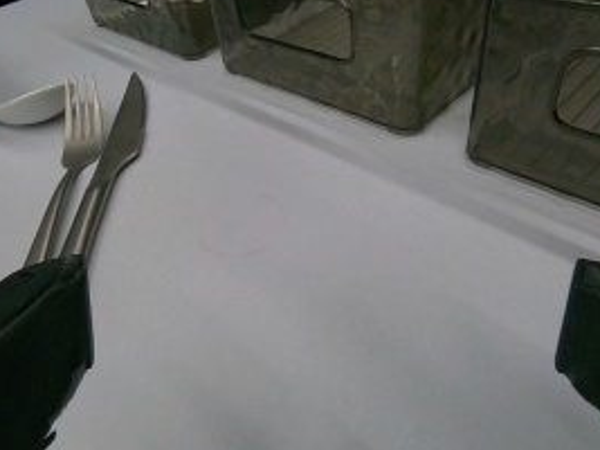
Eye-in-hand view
viewer distance to the point at (506,221) ... 20.1 cm
Euclidean distance the point at (547,379) to the point at (279,154) ... 15.7 cm
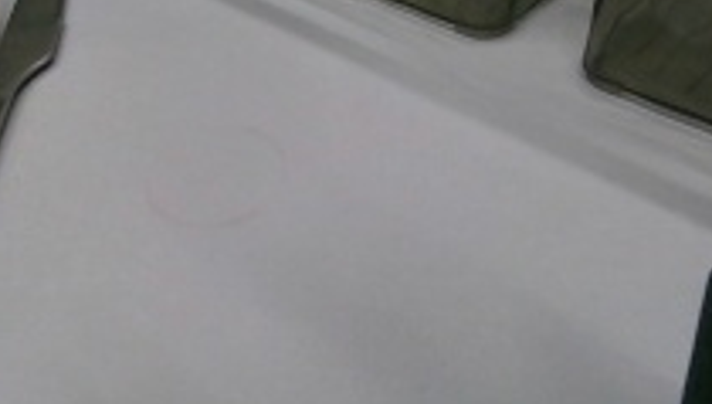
viewer distance to the point at (289,130) ... 21.2 cm
Euclidean distance the point at (517,191) to the point at (133,188) ... 10.1 cm
